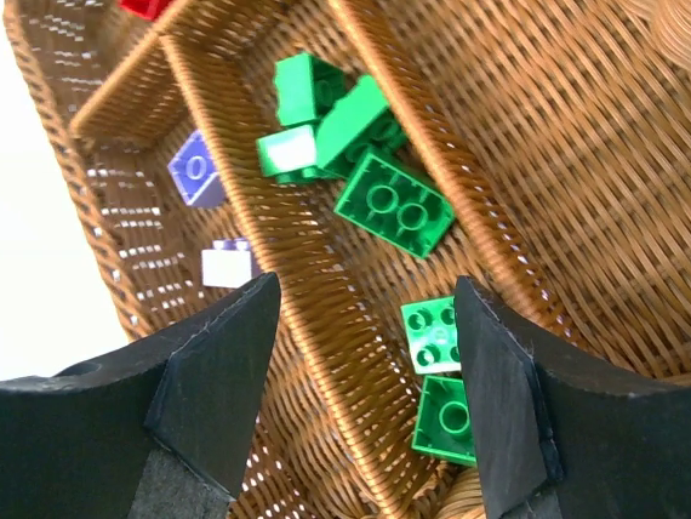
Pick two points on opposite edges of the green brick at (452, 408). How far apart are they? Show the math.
Real span ≈ 3.3 cm
Endpoints: (443, 458), (458, 378)
Span in pixels = √((458 - 443)² + (458 - 378)²) = 81 px
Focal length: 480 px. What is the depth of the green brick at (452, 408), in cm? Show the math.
Distance from the camera = focal length × real span / span in pixels = 480 × 3.3 / 81 = 19.6 cm
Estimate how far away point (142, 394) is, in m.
0.07
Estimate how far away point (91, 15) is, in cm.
32.6
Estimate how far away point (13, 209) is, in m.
0.40
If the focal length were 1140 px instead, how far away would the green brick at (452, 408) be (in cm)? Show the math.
Distance from the camera = focal length × real span / span in pixels = 1140 × 3.3 / 81 = 46.4 cm
